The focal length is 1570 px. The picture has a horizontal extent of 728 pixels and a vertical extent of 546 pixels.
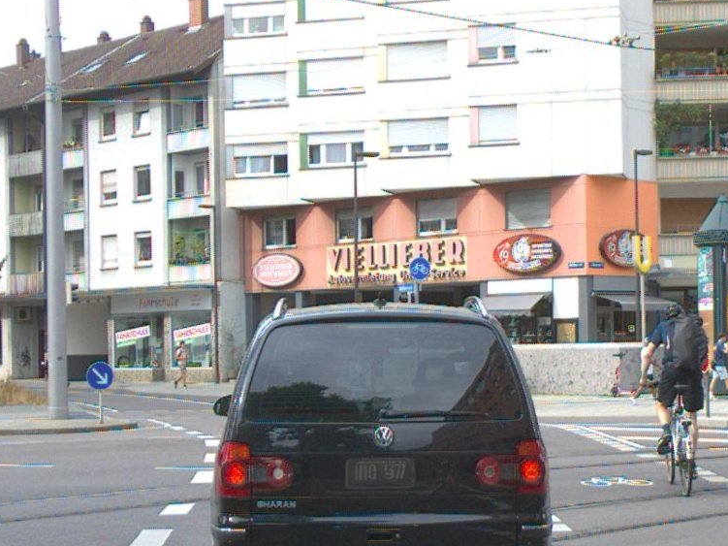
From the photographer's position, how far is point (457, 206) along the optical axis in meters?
59.1

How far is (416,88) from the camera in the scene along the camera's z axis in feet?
193

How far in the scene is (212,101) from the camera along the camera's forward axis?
220ft

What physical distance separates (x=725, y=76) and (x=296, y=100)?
1755 centimetres

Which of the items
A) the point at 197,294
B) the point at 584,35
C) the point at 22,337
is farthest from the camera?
the point at 22,337

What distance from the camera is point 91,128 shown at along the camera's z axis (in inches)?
2880

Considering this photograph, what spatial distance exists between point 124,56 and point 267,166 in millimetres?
15115

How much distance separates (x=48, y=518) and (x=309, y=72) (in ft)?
159

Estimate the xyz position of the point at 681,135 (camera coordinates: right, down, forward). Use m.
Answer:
(13.22, -5.45, 64.97)

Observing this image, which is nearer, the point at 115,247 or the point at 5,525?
the point at 5,525

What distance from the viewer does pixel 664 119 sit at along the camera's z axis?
60.3 meters

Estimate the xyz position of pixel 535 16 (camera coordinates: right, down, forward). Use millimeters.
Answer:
(6064, -8597, 55555)

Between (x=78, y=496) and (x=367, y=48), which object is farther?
(x=367, y=48)

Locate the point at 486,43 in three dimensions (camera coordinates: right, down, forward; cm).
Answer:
(436, -777, 5600)

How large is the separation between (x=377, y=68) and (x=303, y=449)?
55.0m

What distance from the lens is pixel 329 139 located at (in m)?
62.0

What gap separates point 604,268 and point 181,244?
21.1m

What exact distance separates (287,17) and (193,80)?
5519mm

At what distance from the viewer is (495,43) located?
55.9 metres

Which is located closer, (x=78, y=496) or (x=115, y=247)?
(x=78, y=496)

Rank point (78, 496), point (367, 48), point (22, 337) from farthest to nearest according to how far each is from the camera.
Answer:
point (22, 337) → point (367, 48) → point (78, 496)

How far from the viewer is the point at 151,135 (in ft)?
229

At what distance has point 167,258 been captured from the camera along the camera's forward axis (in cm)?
6903
